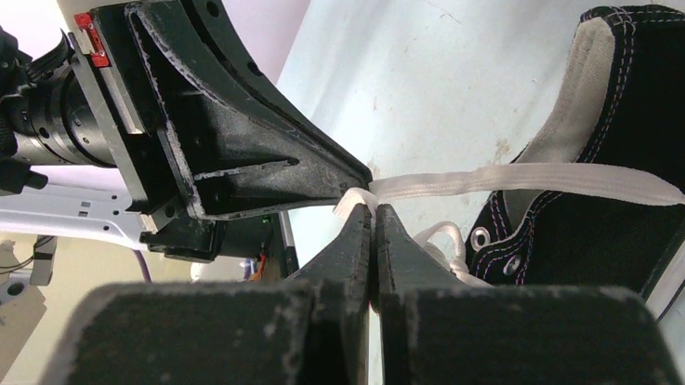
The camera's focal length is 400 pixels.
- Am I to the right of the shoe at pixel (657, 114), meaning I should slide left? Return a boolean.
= False
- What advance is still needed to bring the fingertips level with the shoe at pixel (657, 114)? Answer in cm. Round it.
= 1
